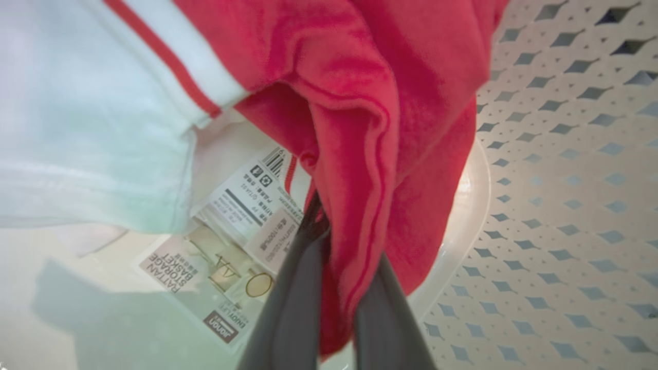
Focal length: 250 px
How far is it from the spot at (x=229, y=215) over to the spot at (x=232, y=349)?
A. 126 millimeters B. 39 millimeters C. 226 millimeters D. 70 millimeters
D. 70 millimeters
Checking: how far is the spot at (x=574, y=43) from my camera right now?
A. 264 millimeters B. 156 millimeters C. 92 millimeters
C. 92 millimeters
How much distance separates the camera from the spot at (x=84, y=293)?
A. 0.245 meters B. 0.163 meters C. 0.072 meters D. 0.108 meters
D. 0.108 meters
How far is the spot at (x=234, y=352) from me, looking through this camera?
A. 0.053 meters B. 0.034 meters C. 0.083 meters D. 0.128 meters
D. 0.128 meters
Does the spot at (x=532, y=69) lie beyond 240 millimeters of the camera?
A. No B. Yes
A. No
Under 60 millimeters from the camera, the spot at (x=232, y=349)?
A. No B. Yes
A. No
